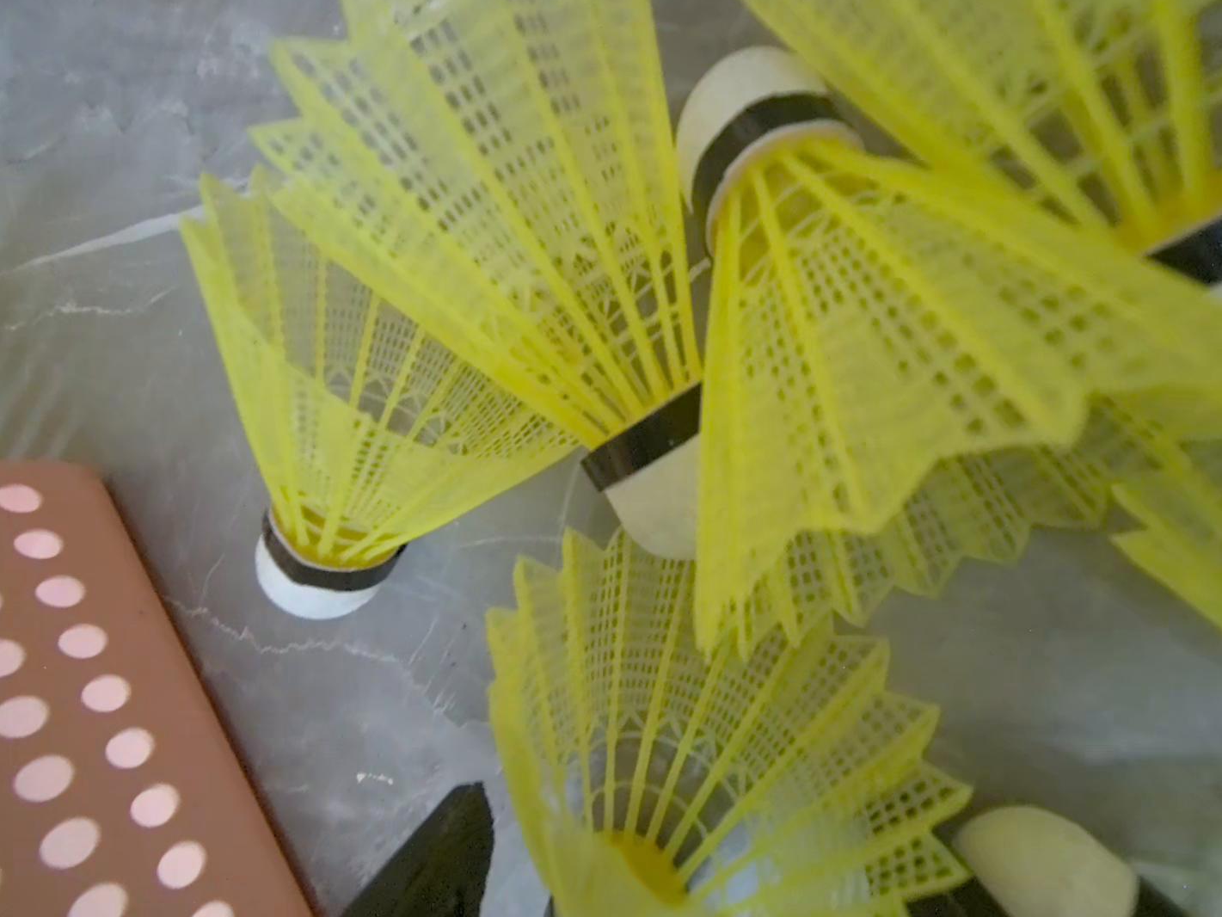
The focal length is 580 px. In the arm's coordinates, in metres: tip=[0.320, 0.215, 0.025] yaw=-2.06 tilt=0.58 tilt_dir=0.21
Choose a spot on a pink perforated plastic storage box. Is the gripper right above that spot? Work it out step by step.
Pink perforated plastic storage box: at (52, 851)
Spot straight below the gripper: (682, 798)
Error right in the picture ≈ -0.127 m
Error up in the picture ≈ -0.021 m
Picture right, in the arm's axes = (cos(yaw), sin(yaw)) = (cos(-2.06), sin(-2.06)) = (-0.470, -0.883)
Picture up, in the arm's axes = (-sin(yaw), cos(yaw)) = (0.883, -0.470)
Move = error right × picture right + error up × picture up = -0.127 × (-0.470, -0.883) + (-0.021) × (0.883, -0.470) = (0.041, 0.122) m
New position = tip + move = (0.320, 0.215) + (0.041, 0.122) = (0.361, 0.337) m
Length of the move = √(0.041² + 0.122²) = 0.129 m
Lined up (within 0.02 m)? 0.129 ≥ 0.02, so no
